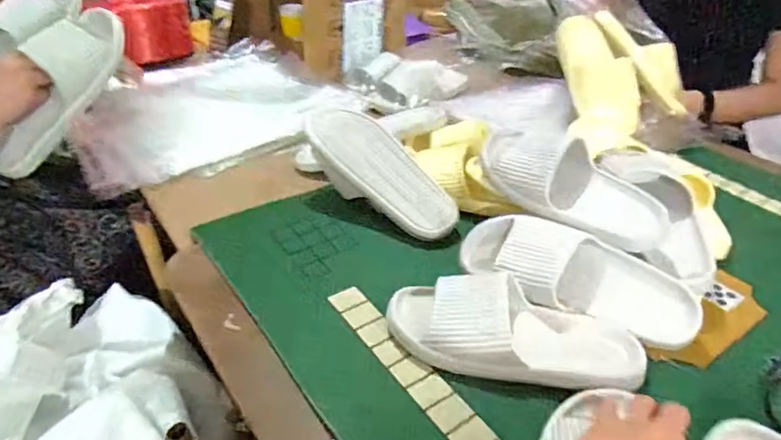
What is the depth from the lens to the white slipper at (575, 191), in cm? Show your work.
Opposite edges: (482, 149), (670, 225)
True size across the view ~ 25.8 cm
Size in pixels = sqrt((670 - 482)**2 + (225 - 149)**2) = 203 px
Focal length ~ 540 px
Distance = focal length * true size / size in pixels = 540 * 25.8 / 203 = 68.6 cm
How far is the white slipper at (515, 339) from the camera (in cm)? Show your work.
Opposite edges: (385, 314), (644, 349)
True size across the view ~ 27.4 cm
Size in pixels = sqrt((644 - 385)**2 + (349 - 314)**2) = 261 px
Distance = focal length * true size / size in pixels = 540 * 27.4 / 261 = 56.7 cm
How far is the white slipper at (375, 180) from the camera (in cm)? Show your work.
Opposite edges: (317, 110), (438, 239)
True size across the view ~ 25.3 cm
Size in pixels = sqrt((438 - 317)**2 + (239 - 110)**2) = 177 px
Distance = focal length * true size / size in pixels = 540 * 25.3 / 177 = 77.2 cm
